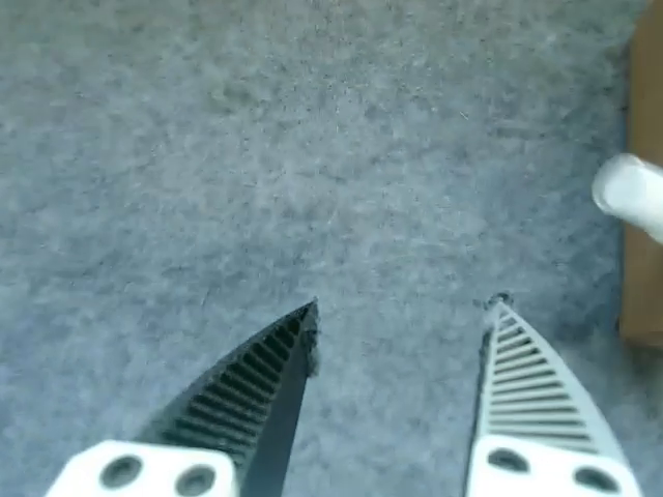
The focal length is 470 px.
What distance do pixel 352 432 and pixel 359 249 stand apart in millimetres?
77

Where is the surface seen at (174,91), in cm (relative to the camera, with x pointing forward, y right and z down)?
(24.1, -8.0, -8.0)

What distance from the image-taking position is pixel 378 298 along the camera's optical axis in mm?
203

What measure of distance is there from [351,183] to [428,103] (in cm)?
5.6

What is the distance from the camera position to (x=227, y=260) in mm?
213

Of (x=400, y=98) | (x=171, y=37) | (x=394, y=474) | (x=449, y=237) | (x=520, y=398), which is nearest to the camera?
(x=520, y=398)

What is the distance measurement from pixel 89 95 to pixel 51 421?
160mm

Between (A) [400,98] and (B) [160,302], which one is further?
(A) [400,98]

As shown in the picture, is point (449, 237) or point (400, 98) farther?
point (400, 98)

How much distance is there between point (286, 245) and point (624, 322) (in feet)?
0.47

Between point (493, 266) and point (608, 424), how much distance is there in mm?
75

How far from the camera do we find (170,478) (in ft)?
0.24

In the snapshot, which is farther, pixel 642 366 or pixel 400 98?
pixel 400 98

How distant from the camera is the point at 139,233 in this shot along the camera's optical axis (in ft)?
0.72

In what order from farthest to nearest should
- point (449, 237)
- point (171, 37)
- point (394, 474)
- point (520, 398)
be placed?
point (171, 37) > point (449, 237) > point (394, 474) > point (520, 398)

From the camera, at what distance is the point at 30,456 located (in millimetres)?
196

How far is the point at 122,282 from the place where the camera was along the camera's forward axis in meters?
0.21

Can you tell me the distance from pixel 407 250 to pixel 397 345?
0.04m

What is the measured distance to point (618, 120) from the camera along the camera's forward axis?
0.22 meters

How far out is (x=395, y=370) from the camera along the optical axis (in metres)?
0.20

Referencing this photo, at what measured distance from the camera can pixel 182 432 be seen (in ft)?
0.28

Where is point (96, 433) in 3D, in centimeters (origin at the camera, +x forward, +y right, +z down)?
(19.6, -9.8, 7.8)

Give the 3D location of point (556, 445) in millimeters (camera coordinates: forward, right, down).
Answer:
(79, 38, 33)
